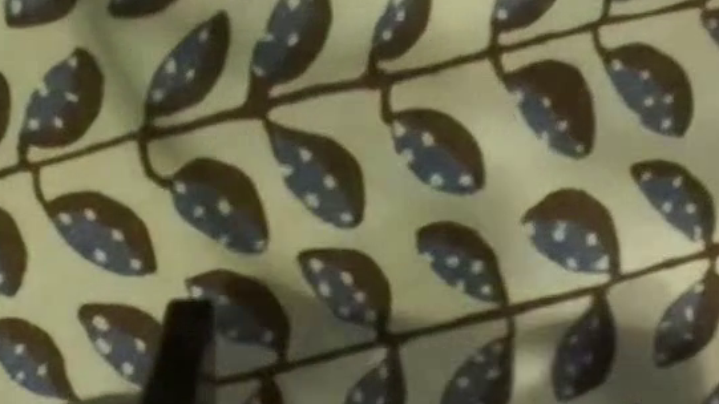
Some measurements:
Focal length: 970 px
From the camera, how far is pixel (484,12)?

It's roughly 17.8 cm from the lens.

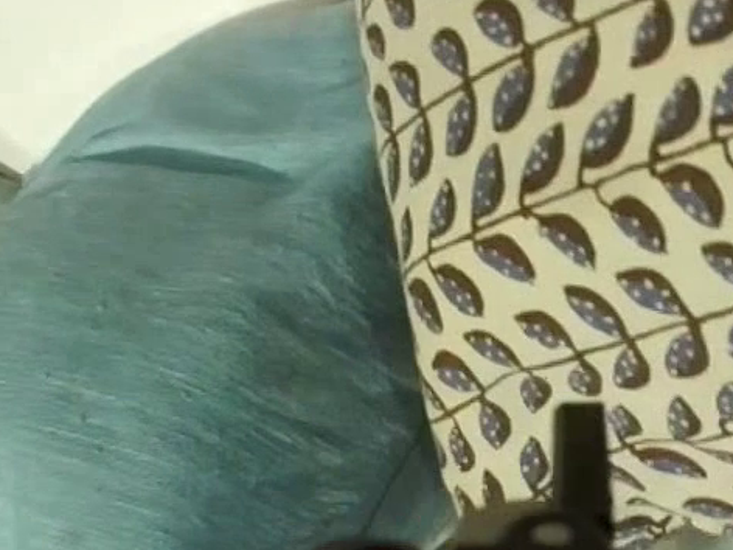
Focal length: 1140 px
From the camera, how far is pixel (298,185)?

It's roughly 50.6 cm from the lens.

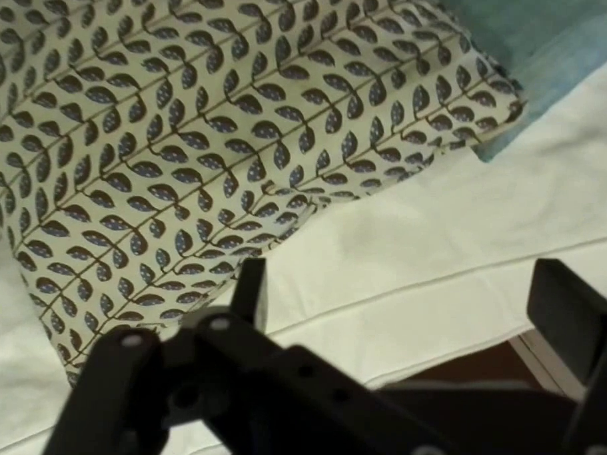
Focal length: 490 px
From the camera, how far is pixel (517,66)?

It's roughly 41.4 cm from the lens.

